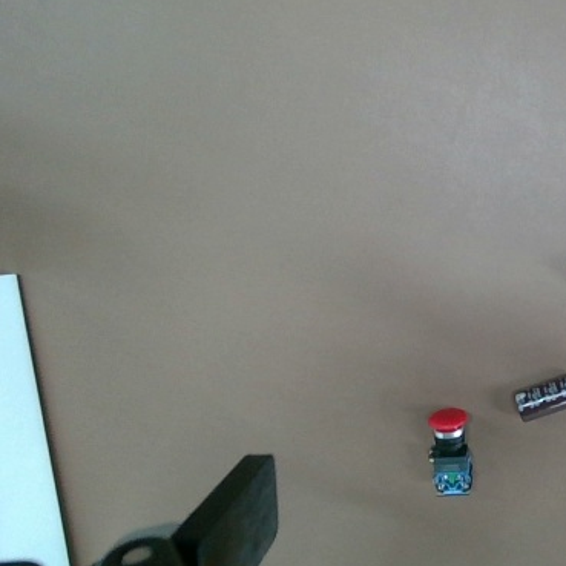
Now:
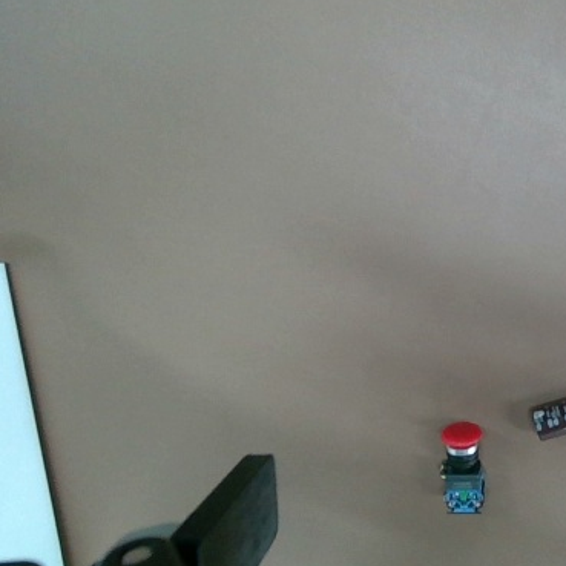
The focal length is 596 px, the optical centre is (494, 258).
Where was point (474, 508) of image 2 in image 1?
[462, 490]
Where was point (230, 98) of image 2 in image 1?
[222, 108]
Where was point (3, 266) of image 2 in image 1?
[15, 277]
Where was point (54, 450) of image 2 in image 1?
[60, 448]
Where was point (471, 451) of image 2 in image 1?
[458, 434]
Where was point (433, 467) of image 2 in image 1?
[422, 451]
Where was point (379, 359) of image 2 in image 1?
[367, 349]
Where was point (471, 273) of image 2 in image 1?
[452, 264]
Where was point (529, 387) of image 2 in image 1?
[511, 371]
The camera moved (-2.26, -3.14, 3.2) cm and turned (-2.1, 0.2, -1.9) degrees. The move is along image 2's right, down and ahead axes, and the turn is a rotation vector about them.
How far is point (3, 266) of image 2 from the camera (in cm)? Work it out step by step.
In image 1: (15, 277)
Lens distortion: too large to triangulate
Depth by eye ≈ 55.9 cm
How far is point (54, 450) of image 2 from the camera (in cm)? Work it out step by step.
In image 1: (60, 448)
Lens distortion: too large to triangulate
Depth by eye ≈ 58.8 cm
